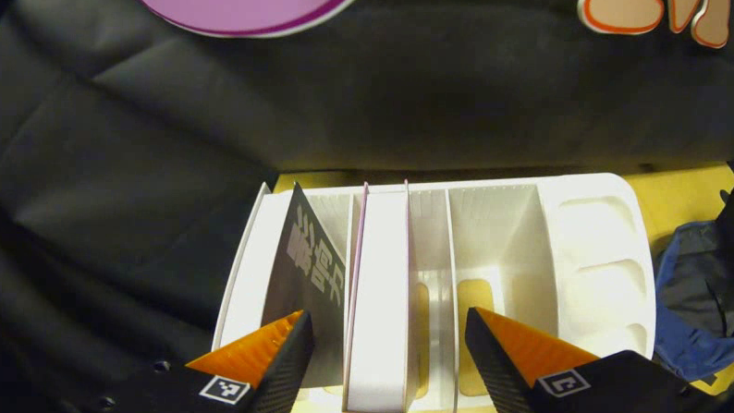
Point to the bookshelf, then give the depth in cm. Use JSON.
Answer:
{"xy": [590, 256], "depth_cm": 19.0}

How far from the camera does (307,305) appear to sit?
7.72 inches

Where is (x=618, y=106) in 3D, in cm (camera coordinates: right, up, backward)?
(28.6, 12.3, -22.4)

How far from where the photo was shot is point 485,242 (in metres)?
0.313

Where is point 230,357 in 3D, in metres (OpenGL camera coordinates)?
(-0.056, -0.070, -0.096)

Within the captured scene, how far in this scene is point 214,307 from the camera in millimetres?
564

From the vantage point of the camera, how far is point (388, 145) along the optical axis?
0.331 m

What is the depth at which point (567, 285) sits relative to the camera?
0.612 feet

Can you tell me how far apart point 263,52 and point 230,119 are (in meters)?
0.113

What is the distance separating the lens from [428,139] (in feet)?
1.033

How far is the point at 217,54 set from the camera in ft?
0.675

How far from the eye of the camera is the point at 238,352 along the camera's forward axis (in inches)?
3.96

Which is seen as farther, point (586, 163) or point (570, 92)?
point (586, 163)

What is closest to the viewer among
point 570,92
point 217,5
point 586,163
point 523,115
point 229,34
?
point 217,5

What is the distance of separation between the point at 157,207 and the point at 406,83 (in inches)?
15.87

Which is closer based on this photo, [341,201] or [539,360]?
[539,360]

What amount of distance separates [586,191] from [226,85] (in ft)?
1.180

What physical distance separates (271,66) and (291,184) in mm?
295
